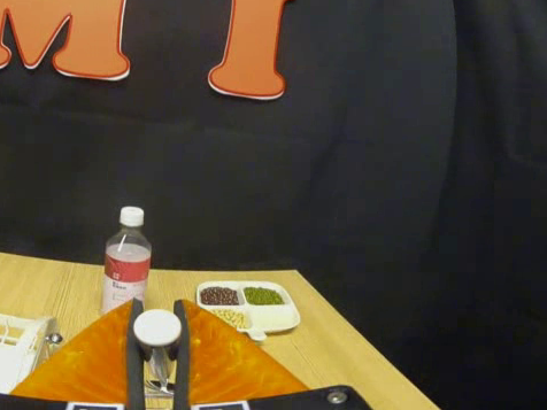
What distance is point (25, 26) from the camera at?
47.2 cm.
Give an estimate of the distance between point (28, 391) and point (98, 66).
61.5 cm.
Distance from point (301, 210) to point (348, 136)?
19.0 cm.
Depth to point (301, 210), please.
74.9 cm.
Find the distance between point (25, 26) and point (232, 140).
44.5 cm.
